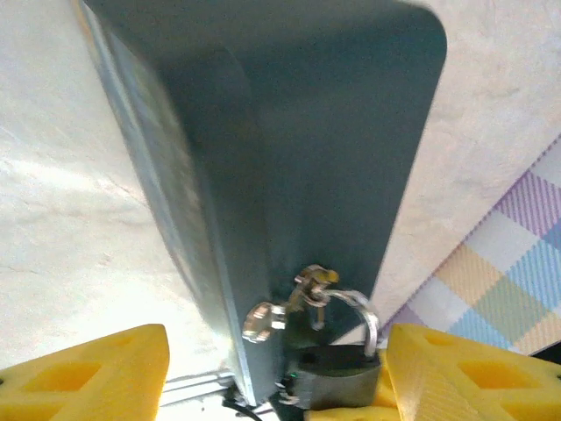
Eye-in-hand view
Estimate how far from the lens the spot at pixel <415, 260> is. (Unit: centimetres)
56 cm

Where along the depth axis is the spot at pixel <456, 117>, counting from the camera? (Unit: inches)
14 in

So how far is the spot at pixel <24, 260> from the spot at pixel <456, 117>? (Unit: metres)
0.39 m

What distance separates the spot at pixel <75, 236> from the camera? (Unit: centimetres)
21 cm

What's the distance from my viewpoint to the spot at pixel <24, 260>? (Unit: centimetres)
20 cm

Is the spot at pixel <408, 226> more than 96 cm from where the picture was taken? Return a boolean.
false

